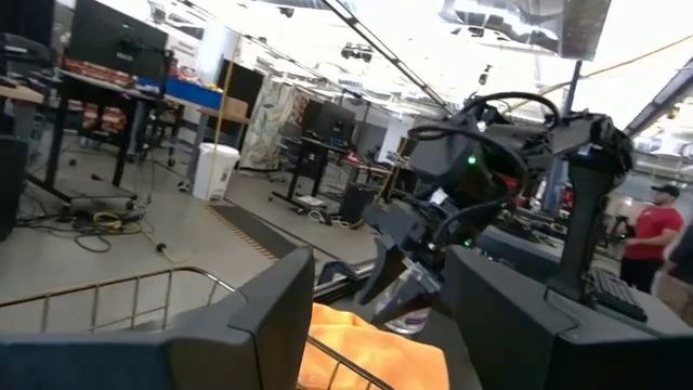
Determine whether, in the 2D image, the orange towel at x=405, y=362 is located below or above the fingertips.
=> Below
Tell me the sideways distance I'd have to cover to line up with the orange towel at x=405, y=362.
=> 5.8 cm right
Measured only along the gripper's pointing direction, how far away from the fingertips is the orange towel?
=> 24.2 cm
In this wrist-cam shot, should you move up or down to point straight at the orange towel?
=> Down
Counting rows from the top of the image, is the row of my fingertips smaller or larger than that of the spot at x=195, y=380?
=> Smaller
